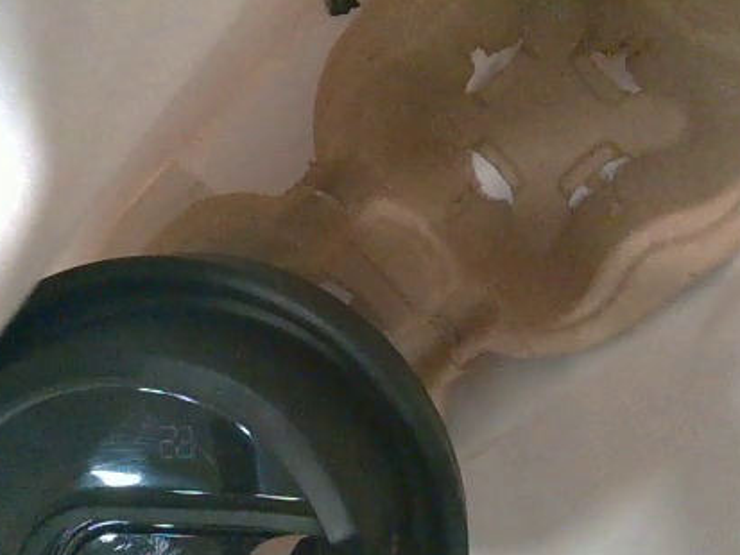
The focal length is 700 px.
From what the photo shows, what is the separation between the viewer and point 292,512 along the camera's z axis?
0.308 ft

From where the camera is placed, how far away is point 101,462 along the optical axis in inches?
3.79

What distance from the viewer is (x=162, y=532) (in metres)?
0.097

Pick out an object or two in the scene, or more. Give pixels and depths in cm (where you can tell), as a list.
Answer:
- brown cup holder (615, 135)
- coffee cup (169, 527): 9.6 cm

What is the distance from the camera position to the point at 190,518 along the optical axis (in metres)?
0.096

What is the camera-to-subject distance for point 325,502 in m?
0.088

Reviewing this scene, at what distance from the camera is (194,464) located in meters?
0.095

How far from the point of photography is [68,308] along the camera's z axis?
10.5 centimetres

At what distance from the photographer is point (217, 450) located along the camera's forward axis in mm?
95
